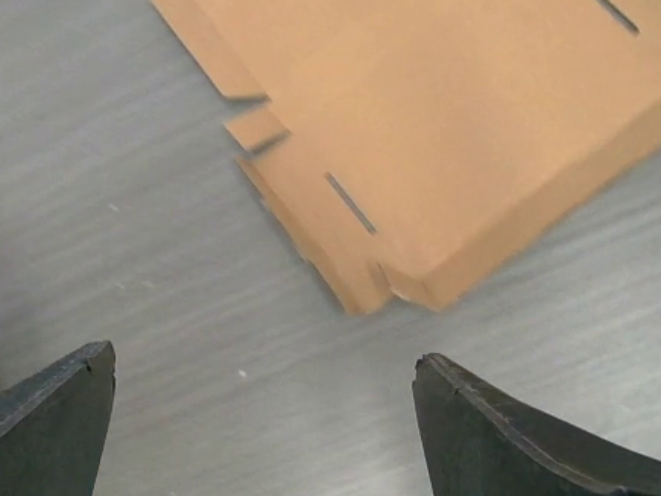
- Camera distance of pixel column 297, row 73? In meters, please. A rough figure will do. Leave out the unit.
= 0.41
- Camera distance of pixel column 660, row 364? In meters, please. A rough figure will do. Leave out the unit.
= 0.34
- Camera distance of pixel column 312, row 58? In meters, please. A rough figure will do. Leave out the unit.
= 0.41
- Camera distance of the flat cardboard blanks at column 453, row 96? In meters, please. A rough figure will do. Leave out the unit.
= 0.39
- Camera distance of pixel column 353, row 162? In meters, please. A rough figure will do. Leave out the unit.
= 0.39
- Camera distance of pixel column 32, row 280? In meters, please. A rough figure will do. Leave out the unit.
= 0.42
